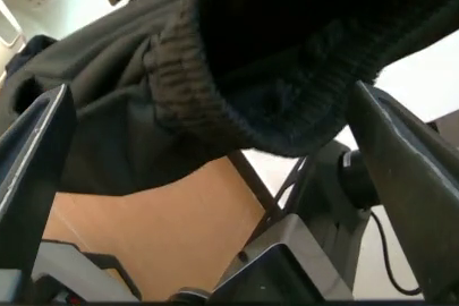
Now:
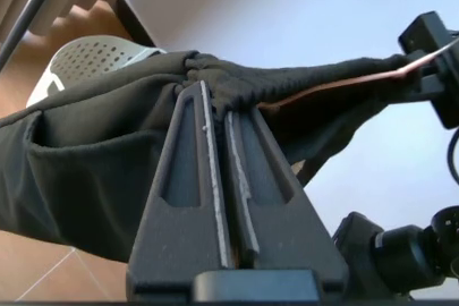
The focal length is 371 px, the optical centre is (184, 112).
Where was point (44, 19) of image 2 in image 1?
out of view
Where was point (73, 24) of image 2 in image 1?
out of view
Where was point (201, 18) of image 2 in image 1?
out of view
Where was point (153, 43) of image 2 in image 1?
out of view
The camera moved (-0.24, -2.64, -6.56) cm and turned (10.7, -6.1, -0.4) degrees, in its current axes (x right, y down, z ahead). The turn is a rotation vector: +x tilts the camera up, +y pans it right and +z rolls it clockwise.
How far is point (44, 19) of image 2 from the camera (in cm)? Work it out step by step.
Same point in image 1: out of view, so can't triangulate
Depth by eye ≈ 132.7 cm
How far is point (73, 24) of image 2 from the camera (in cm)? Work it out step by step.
Same point in image 1: out of view, so can't triangulate
Depth by eye ≈ 157.4 cm
